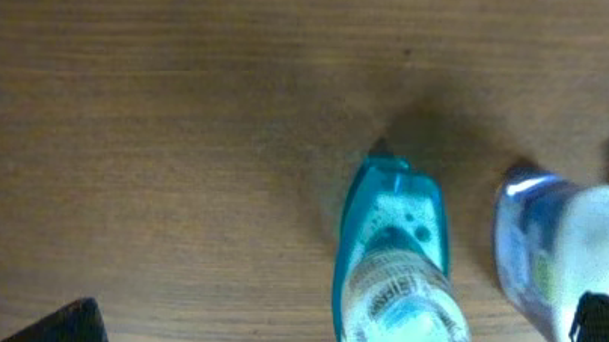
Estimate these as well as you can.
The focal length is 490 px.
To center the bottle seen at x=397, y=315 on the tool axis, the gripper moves 0.7 inches to the right and 2.1 inches down.
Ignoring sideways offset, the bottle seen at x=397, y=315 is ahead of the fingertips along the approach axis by 2.2 inches.
